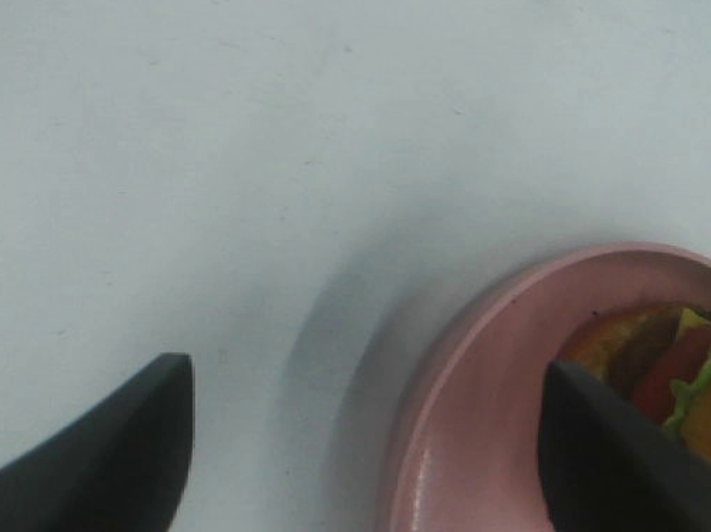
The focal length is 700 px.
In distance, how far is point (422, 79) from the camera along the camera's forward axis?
0.251 m

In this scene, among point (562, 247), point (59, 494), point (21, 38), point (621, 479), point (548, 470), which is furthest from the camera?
point (562, 247)

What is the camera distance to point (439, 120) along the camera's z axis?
253 mm

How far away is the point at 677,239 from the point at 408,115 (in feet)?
0.433

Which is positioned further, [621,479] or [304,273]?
[304,273]

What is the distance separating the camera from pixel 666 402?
8.51 inches

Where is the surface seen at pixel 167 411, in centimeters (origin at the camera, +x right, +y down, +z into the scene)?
(-2.6, 2.0, 10.0)

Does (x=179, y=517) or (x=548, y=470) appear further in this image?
(x=179, y=517)

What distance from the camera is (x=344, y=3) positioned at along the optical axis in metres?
0.240

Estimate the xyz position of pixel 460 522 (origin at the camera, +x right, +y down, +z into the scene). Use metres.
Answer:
(0.036, 0.088, 0.247)

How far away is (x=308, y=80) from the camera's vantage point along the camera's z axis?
23.5 cm

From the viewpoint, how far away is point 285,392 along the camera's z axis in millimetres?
231

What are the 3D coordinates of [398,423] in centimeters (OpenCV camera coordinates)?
(1.5, 5.3, 24.3)

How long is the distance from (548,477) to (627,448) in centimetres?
2.9

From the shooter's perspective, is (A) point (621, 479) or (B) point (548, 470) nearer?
(A) point (621, 479)

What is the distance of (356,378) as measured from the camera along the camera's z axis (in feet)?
0.787

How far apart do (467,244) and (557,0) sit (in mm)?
107

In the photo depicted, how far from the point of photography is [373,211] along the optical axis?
243mm

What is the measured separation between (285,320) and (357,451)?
1.99 inches

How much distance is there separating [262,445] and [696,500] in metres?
0.165

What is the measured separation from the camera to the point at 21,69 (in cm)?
20.4

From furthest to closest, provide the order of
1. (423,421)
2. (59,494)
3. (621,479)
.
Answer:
(423,421), (621,479), (59,494)

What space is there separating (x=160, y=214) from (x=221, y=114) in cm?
3.7
